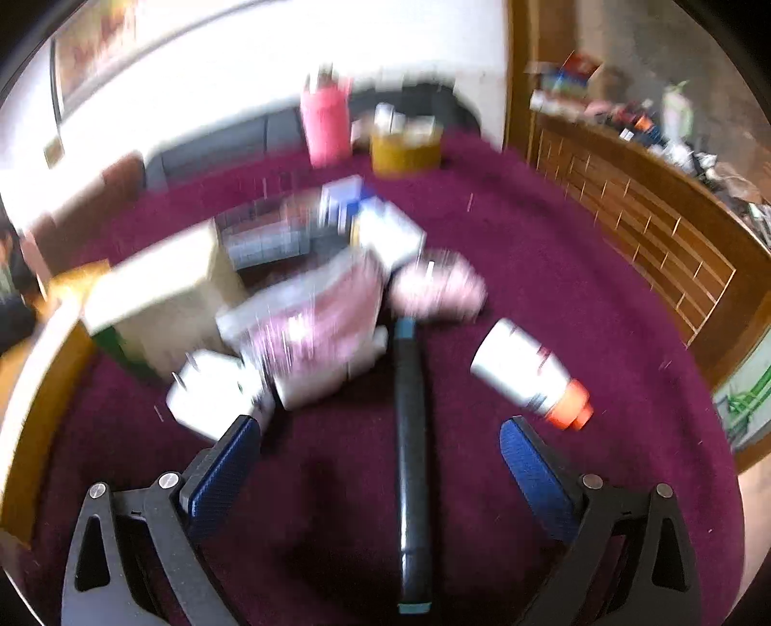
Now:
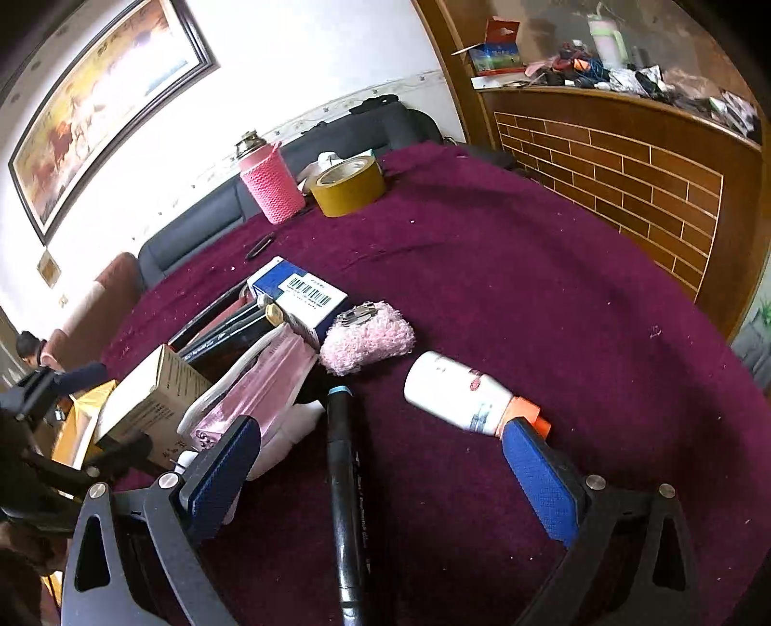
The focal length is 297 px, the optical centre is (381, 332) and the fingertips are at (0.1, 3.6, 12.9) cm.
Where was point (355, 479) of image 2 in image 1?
[423, 427]
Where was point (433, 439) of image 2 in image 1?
[495, 402]
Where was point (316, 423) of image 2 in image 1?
[375, 362]
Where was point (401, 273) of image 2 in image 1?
[461, 242]
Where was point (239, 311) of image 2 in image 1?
[299, 224]
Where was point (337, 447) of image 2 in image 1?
[406, 389]
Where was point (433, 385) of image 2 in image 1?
[505, 356]
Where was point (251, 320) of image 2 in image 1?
[319, 234]
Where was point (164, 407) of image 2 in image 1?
[198, 300]
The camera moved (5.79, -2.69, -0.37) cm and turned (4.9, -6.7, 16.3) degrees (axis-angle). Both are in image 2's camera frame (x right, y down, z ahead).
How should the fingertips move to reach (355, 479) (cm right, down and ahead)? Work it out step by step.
In image 1: (423, 427)
Lens distortion: small
With the camera's turn undone = (423, 427) rotated by (-4.9, 6.7, -16.3) degrees = (491, 437)
Disparity in x = 491 - 355 = 136 px
Pixels from centre = 491 - 381 = 110 px
Depth = (focal length * move right - pixels from centre * move ahead) / disparity = (297 * 5.79 - 110 * (-0.37)) / 136 = (1719.63 - (-40.7)) / 136 = 1760.33 / 136 = 12.9 cm
Right of the camera ~ -1.2 cm
Down from the camera ~ 7.1 cm
Offset = (right, down, depth) - fingertips = (-1.2, 7.1, 12.9) - (0.1, 3.6, 12.9) = (-1.3, 3.5, 0.0) cm
Between the fingers? no
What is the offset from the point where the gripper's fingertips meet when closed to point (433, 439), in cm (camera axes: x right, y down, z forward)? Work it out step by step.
In image 1: (495, 402)
Lens distortion: small
With the camera's turn undone = (495, 402) rotated by (-4.9, 6.7, -16.3) degrees = (560, 391)
Disparity in x = 560 - 433 = 127 px
Pixels from centre = 560 - 381 = 179 px
Depth = (focal length * move right - pixels from centre * move ahead) / disparity = (297 * 5.79 - 179 * (-0.37)) / 127 = (1719.63 - (-66.23)) / 127 = 1785.86 / 127 = 14.1 cm
Right of the camera ~ 2.6 cm
Down from the camera ~ 5.4 cm
Offset = (right, down, depth) - fingertips = (2.6, 5.4, 14.1) - (0.1, 3.6, 12.9) = (2.5, 1.8, 1.2) cm
Between the fingers? no
